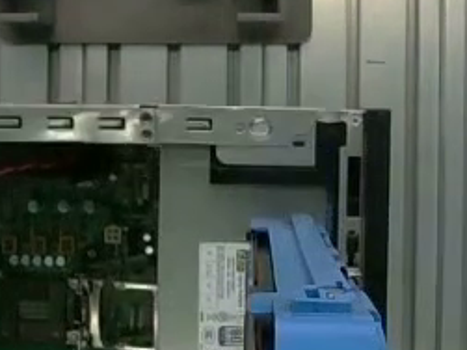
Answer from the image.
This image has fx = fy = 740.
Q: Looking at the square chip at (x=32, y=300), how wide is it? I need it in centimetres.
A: About 3.9 centimetres across.
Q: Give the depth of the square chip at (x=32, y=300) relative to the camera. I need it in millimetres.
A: Depth: 470 millimetres.
